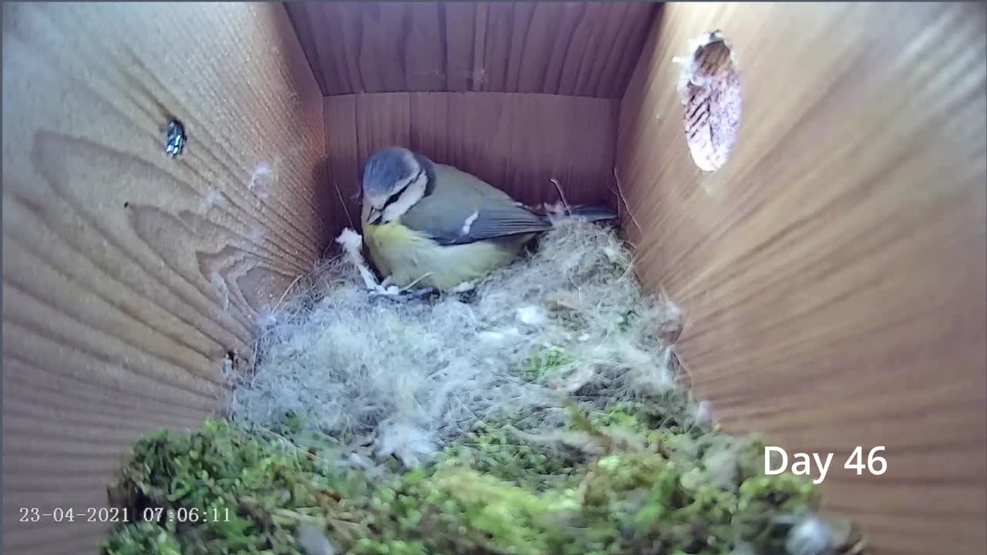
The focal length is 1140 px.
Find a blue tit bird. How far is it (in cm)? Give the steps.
Position in the image: (443, 222)
Endpoints: (362, 208), (613, 218)
Size in the image = √((613 - 362)² + (218 - 208)²) = 251 px
Actual size ≈ 10.0 cm
Depth = focal length · actual size / size in the image = 1140 · 10.0 / 251 = 45.4 cm
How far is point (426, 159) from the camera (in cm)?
44.8
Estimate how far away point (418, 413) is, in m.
0.34
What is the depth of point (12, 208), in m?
0.26
